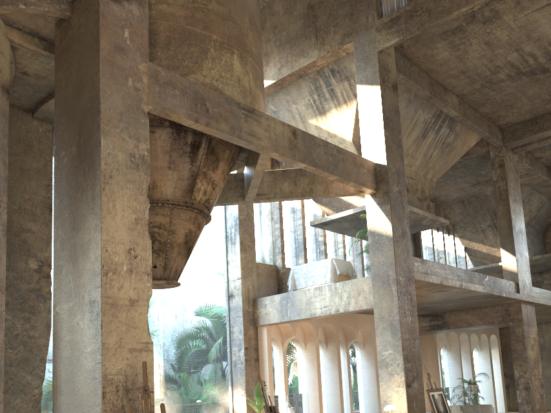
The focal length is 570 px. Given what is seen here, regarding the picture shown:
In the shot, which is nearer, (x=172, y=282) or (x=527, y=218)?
(x=172, y=282)

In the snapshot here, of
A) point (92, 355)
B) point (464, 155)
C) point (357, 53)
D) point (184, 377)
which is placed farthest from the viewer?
point (184, 377)

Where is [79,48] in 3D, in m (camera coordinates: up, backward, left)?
(1.81, -7.13, 2.28)

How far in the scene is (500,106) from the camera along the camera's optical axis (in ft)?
55.1

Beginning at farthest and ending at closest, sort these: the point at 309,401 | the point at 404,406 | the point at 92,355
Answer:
1. the point at 309,401
2. the point at 404,406
3. the point at 92,355

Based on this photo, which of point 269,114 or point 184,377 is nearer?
point 269,114

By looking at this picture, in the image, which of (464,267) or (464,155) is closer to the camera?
(464,155)

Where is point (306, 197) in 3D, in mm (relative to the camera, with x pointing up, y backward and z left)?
(175, -12262, -662)

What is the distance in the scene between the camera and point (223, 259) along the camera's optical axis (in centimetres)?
6148

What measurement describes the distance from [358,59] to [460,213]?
12503 millimetres

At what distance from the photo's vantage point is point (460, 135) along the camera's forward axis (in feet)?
57.8

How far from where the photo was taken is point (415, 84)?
14.4 metres

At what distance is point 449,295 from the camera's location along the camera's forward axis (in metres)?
14.6

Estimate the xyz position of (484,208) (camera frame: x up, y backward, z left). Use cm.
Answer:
(-6, -2305, -847)

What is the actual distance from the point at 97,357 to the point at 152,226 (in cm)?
406

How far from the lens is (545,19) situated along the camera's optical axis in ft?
42.7

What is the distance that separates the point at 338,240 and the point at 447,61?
6288mm

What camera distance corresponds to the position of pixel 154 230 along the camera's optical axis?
965 cm

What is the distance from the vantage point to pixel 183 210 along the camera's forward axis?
386 inches

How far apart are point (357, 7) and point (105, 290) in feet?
32.6

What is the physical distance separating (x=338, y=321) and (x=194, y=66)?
9.62 metres

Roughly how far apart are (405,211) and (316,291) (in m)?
2.82

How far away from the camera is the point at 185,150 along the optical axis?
9.65 meters
